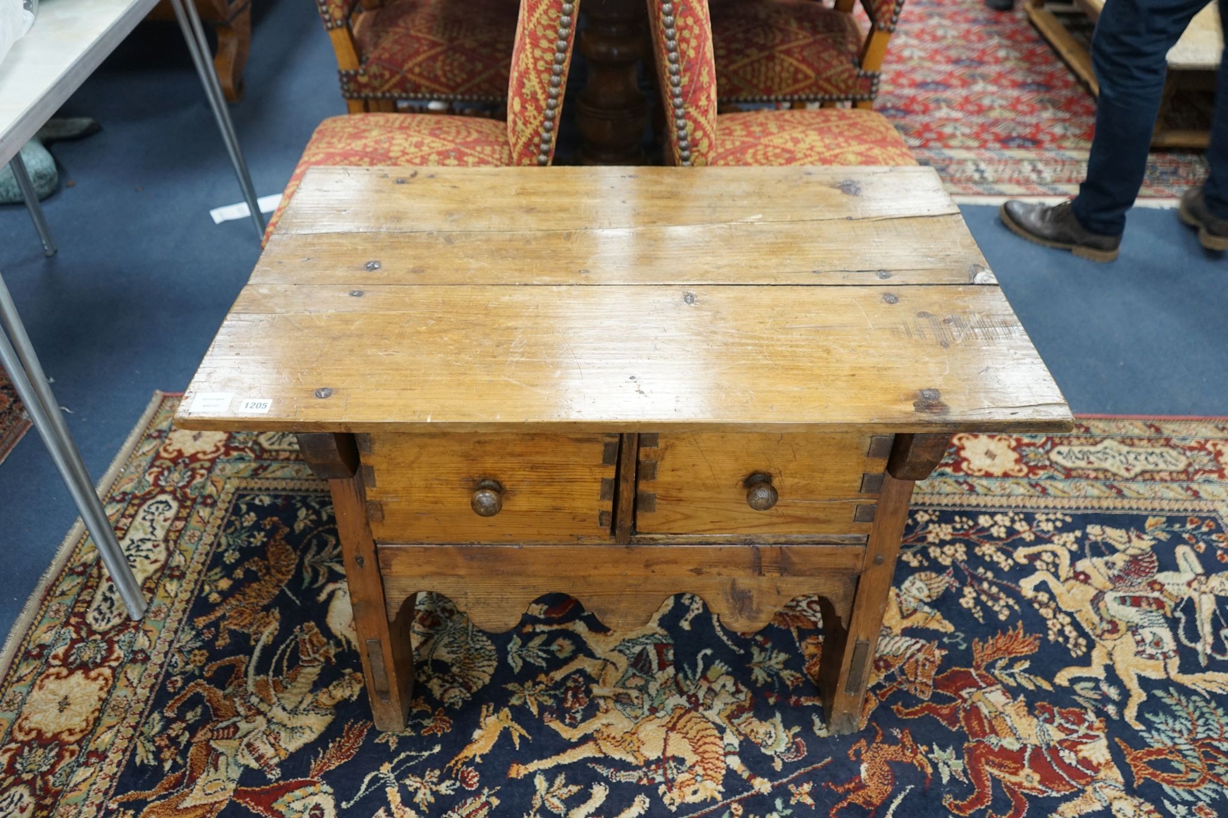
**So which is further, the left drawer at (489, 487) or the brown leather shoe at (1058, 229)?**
The brown leather shoe is the more distant one.

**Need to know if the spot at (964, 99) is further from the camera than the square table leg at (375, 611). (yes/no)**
Yes.

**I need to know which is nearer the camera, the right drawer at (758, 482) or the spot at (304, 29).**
Closer: the right drawer at (758, 482)

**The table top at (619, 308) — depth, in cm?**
The table top at (619, 308) sits about 159.4 centimetres away.

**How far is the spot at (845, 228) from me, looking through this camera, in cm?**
It's about 174.8 centimetres away.

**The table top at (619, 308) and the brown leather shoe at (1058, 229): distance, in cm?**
approx 162.4 centimetres

